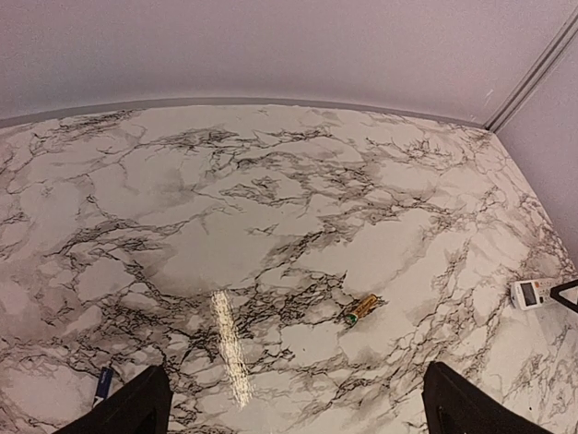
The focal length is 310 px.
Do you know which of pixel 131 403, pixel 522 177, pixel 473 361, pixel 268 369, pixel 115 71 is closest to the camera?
pixel 131 403

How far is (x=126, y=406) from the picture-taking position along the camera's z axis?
0.065 meters

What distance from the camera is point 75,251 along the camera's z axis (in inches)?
10.15

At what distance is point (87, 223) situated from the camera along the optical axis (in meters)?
0.277

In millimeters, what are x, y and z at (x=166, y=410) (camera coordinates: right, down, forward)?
(-42, 66, 87)

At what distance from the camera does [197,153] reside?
36.5cm

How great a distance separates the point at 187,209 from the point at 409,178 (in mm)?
323

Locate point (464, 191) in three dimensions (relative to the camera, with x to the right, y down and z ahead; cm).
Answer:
(30.2, -4.5, 47.9)

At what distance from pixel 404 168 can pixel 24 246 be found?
0.514 m

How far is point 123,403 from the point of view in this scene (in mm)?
65

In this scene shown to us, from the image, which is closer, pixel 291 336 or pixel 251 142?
pixel 291 336

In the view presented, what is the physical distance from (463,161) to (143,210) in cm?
55.1

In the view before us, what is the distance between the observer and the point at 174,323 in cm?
25.3

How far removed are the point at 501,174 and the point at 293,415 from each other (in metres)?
0.625

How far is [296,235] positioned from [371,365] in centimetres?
15.9

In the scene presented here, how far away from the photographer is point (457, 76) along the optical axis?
0.543m

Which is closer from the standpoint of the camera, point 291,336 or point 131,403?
point 131,403

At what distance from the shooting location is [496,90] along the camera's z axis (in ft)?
1.971

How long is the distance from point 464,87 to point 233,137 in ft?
1.721

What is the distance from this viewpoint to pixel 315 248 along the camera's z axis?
0.336 meters

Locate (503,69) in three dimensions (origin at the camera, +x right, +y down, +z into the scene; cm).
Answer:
(49.2, -34.2, 54.4)

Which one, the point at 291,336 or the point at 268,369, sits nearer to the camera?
the point at 268,369

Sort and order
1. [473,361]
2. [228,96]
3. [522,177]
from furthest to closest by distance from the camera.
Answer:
[522,177] → [228,96] → [473,361]
